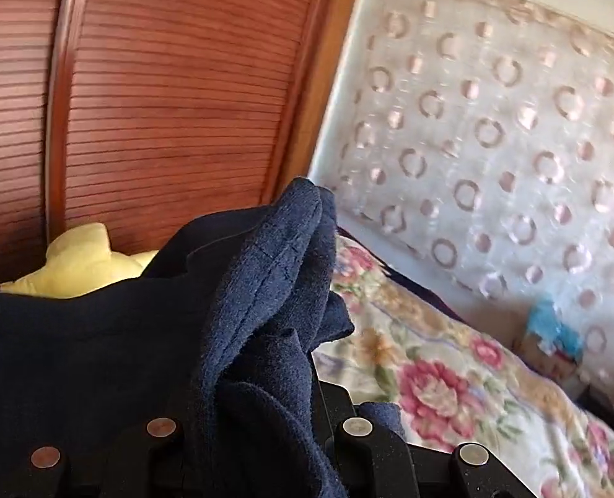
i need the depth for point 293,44 3.4 ft
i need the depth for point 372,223 6.8 ft
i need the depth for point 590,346 4.7 ft
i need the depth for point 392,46 5.8 ft
